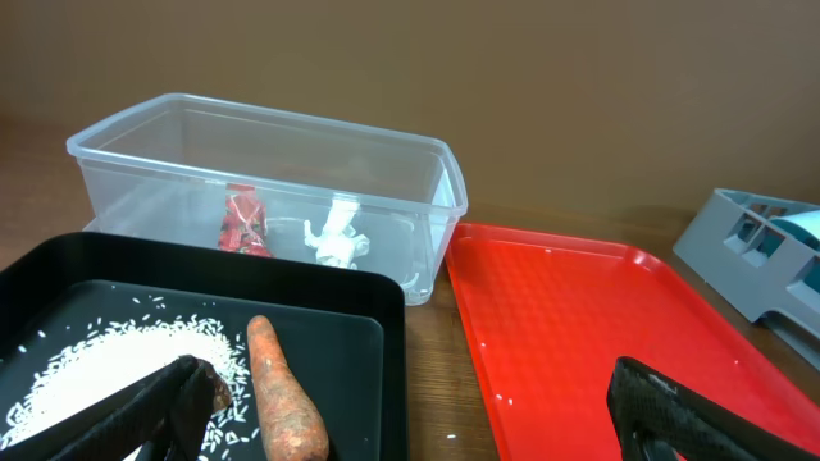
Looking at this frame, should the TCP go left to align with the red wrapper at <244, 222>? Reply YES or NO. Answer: YES
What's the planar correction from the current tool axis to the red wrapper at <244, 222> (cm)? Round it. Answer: left: 14 cm, down: 7 cm
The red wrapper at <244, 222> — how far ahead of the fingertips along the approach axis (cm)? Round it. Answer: ~24 cm
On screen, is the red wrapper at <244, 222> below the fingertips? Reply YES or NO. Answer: NO
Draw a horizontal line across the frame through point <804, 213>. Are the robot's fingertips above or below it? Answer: below
